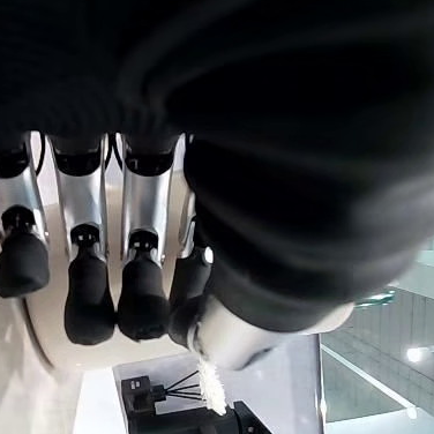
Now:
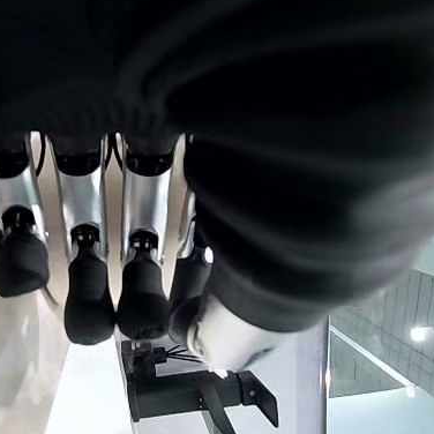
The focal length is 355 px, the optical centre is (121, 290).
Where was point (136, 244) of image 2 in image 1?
moved
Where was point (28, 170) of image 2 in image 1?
on the gripper
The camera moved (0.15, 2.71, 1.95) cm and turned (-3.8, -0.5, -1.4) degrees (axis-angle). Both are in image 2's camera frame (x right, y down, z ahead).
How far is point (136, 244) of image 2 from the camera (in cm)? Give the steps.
Match in image 1: it moved, so can't triangulate
Estimated depth ≈ 13.6 cm
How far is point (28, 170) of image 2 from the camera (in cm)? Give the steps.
Match in image 1: it moves with the camera, so can't triangulate
Estimated depth ≈ 11.0 cm
